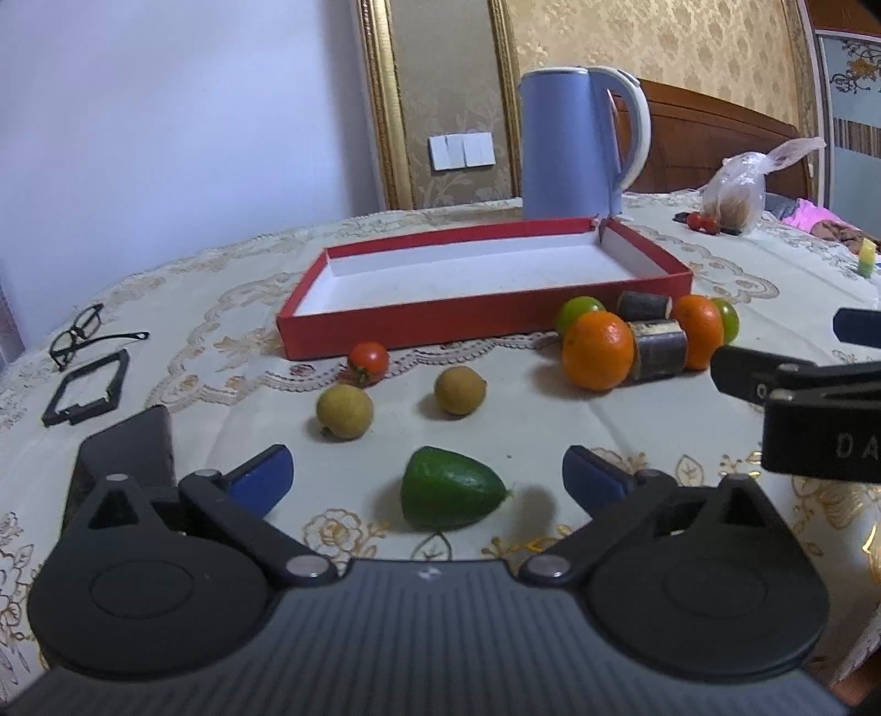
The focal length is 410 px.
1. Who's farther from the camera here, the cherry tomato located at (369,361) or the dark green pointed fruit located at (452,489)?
The cherry tomato
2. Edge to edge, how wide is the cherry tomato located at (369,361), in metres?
~0.025 m
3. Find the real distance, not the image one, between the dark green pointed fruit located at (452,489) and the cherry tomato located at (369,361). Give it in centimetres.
~12.0 cm
